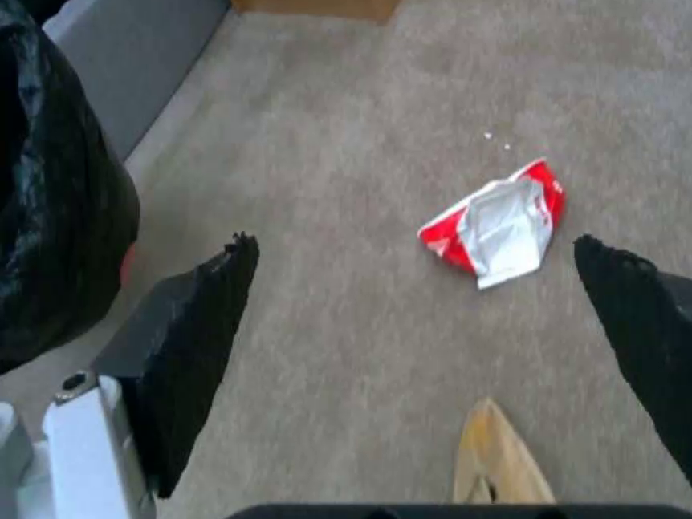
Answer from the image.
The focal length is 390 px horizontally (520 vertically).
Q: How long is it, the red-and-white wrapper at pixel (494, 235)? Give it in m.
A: 0.133 m.
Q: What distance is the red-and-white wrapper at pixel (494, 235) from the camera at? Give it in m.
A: 0.417 m.
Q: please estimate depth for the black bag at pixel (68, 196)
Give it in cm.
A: 31.2 cm.
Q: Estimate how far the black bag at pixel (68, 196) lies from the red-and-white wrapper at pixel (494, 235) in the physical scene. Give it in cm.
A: 38.5 cm.
